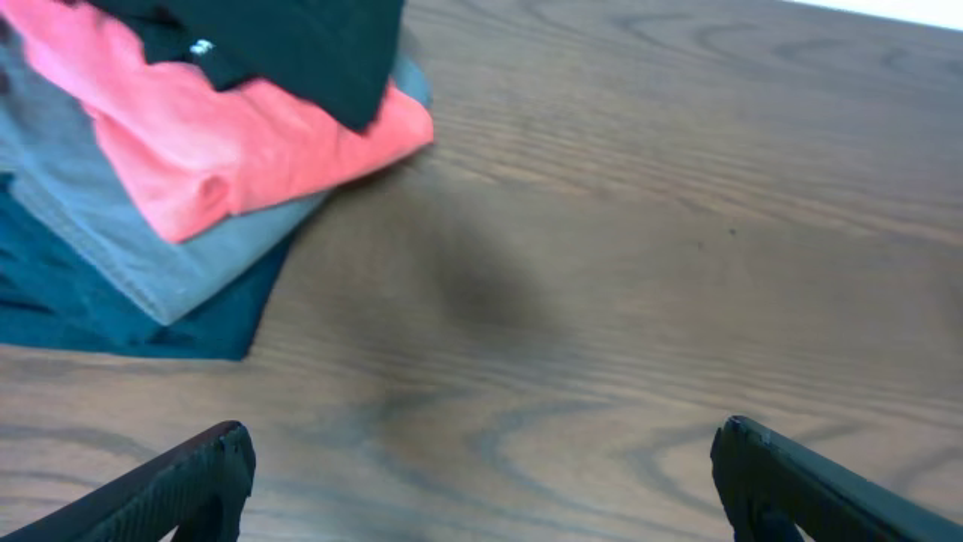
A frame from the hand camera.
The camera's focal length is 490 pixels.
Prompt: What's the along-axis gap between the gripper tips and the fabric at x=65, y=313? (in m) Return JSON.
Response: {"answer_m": 0.193}

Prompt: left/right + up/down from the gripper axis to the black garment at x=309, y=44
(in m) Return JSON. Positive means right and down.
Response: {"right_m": -0.107, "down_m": -0.066}

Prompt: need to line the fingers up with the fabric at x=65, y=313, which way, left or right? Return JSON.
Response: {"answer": "left"}

